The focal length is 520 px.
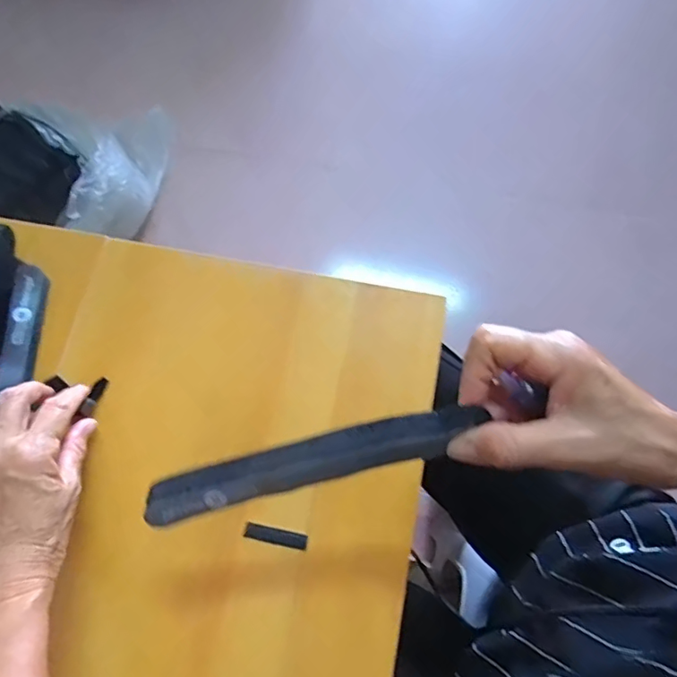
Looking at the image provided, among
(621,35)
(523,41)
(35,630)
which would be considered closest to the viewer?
(35,630)

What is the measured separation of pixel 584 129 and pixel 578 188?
171 mm

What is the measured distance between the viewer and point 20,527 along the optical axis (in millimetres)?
305

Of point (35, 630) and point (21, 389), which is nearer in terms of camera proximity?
point (35, 630)

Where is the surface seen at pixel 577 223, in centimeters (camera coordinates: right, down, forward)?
(63.9, -30.8, 137.9)

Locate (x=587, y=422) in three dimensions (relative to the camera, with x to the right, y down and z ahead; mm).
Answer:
(121, 41, 251)

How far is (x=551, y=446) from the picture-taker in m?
0.25

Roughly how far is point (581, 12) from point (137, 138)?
0.93 metres

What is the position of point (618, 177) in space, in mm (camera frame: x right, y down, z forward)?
(651, -374, 1198)

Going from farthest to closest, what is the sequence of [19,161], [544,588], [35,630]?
[19,161] > [544,588] > [35,630]

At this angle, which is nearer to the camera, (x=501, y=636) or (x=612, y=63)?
(x=501, y=636)

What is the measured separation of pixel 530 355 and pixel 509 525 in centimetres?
30.7

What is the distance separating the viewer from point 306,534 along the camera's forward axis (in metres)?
0.37

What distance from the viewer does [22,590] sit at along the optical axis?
0.29m

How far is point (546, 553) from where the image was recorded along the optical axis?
0.42 m

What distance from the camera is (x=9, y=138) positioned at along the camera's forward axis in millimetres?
852

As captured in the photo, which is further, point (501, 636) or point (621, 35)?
point (621, 35)

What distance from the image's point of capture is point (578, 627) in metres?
0.33

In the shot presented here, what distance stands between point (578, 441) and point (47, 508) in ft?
1.01

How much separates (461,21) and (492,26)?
8.0cm

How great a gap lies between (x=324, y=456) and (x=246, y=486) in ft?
0.16

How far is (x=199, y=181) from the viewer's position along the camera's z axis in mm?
1136

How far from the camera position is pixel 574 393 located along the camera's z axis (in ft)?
0.83
